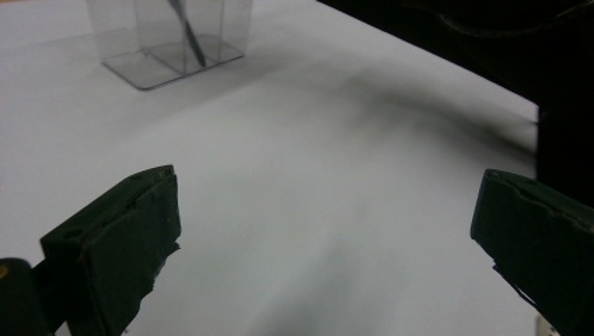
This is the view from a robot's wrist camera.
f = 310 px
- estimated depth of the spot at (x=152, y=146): 21 cm
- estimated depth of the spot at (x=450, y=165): 27 cm
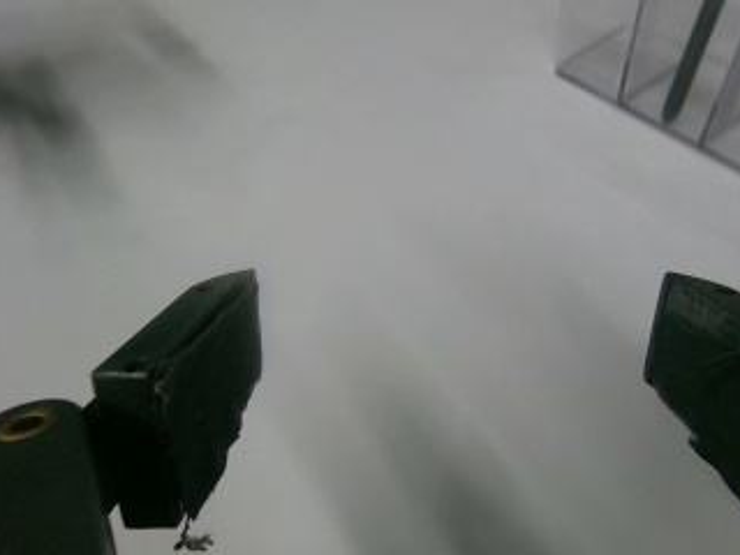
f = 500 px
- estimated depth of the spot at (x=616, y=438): 14 cm
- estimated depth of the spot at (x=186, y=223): 24 cm
